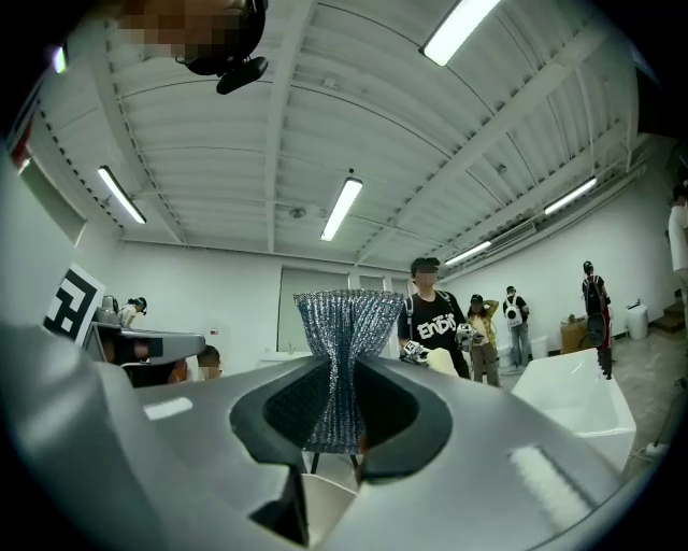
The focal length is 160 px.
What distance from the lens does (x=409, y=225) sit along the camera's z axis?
2699 millimetres

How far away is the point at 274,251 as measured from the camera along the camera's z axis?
3.006 m

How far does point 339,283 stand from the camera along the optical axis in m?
3.672

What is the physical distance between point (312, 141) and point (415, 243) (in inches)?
108.98

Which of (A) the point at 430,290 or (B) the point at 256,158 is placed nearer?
(A) the point at 430,290

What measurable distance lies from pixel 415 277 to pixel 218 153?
229.3 centimetres

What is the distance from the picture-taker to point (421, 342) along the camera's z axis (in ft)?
3.312

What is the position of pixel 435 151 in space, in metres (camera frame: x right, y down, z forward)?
(1.012, -1.370, 1.389)

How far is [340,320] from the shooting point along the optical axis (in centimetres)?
10.3

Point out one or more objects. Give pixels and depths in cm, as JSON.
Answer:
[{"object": "scrubber", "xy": [347, 318], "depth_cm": 10.3}]

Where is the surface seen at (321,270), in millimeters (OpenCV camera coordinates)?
(-480, -111, 3529)

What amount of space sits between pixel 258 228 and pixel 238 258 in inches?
32.55

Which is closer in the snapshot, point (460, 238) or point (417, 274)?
point (417, 274)

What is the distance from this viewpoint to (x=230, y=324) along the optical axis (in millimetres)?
2451

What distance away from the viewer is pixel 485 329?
5.570ft

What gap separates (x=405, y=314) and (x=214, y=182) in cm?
258.0

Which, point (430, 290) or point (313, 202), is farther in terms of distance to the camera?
point (313, 202)

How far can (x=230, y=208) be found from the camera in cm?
203.3
